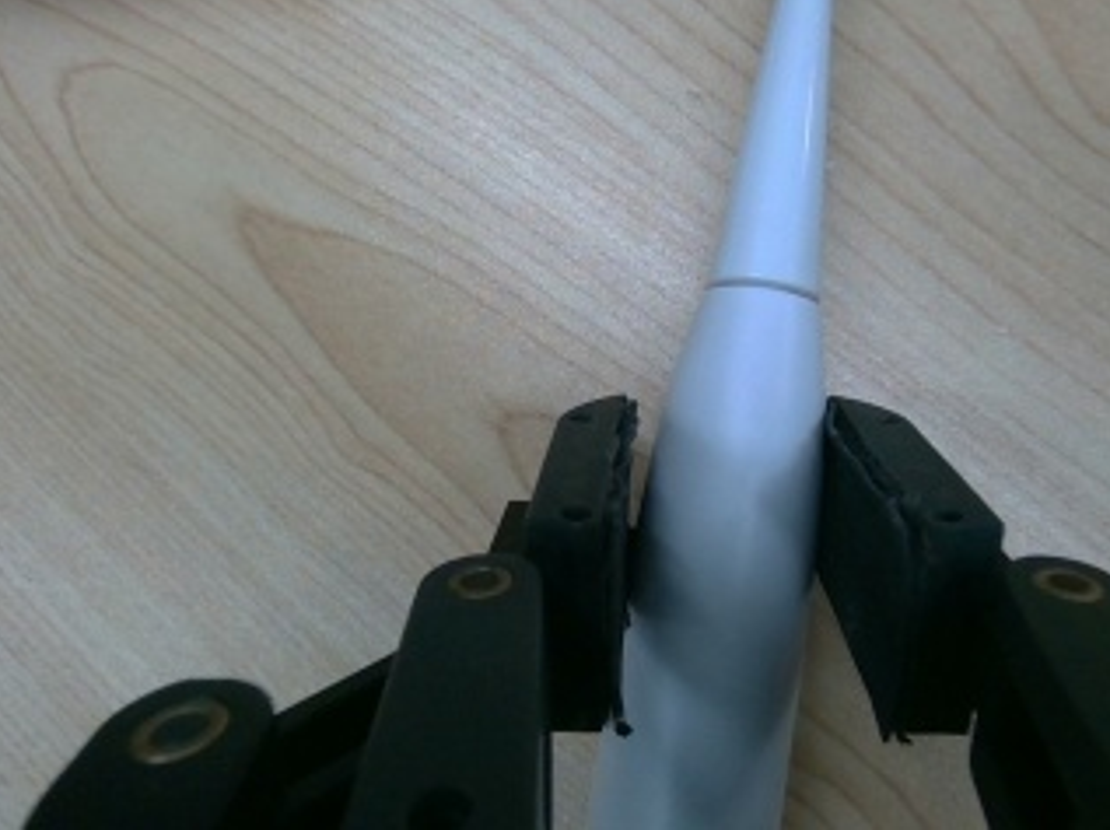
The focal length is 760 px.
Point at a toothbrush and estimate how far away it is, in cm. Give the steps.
Pixel: (744, 446)
Endpoints: (667, 403), (819, 425)
Size in the image = √((819 - 667)² + (425 - 403)²) = 154 px
Physical size ≈ 1.8 cm
Distance = focal length · physical size / size in the image = 760 · 1.8 / 154 = 8.9 cm
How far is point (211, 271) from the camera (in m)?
0.125
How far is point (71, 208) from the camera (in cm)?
12.8
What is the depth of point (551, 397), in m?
0.118
